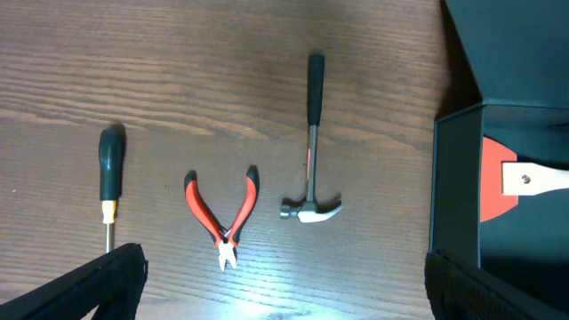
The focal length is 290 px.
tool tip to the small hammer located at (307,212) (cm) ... 21.0
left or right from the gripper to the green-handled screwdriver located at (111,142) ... left
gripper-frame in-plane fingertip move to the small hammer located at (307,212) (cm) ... right 2.2 / down 11.0
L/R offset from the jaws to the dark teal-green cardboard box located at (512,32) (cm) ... right 22.7
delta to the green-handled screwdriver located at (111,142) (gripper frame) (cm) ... left 18.3 / down 4.4 / forward 20.7
